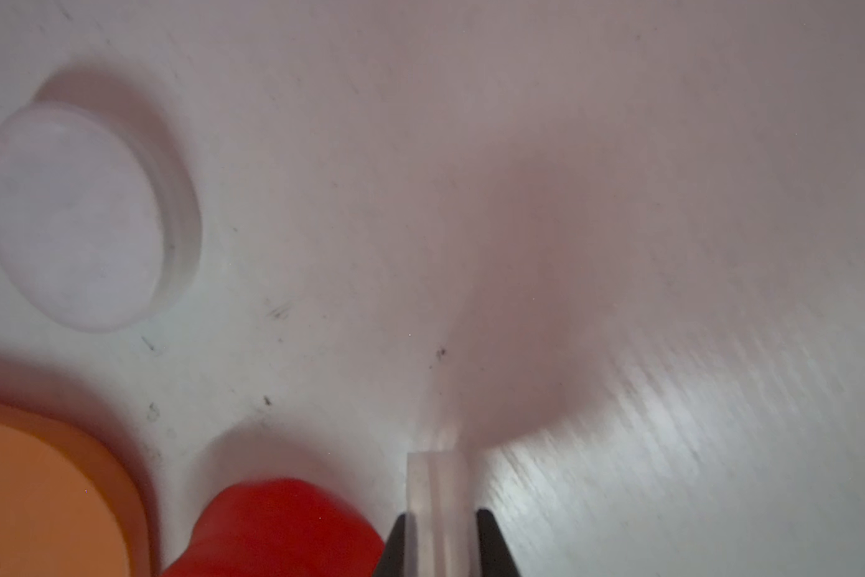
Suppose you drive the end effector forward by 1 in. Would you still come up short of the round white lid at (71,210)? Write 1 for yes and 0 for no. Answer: 1
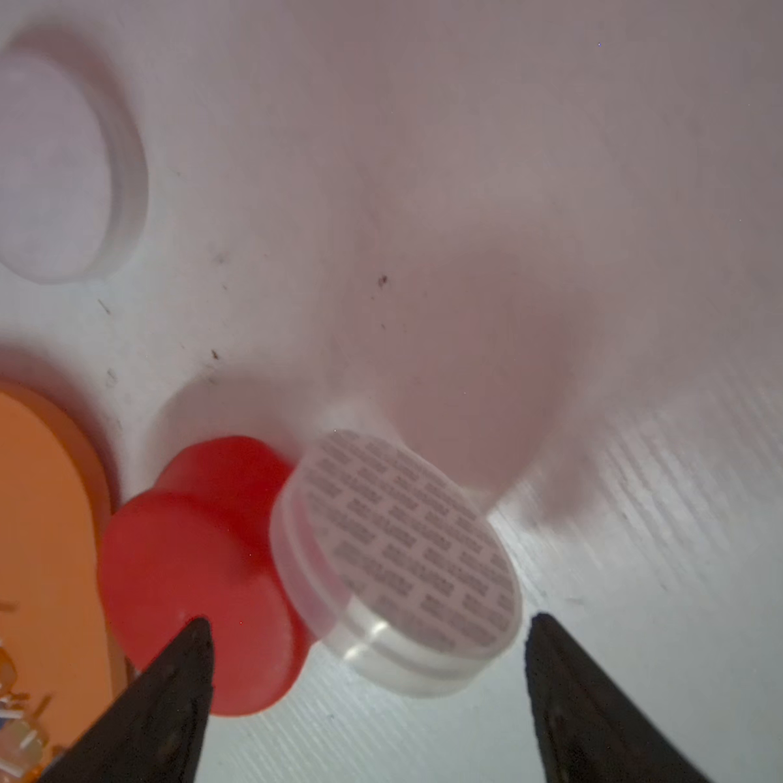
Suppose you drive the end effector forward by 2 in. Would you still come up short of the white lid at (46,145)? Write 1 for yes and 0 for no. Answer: 1
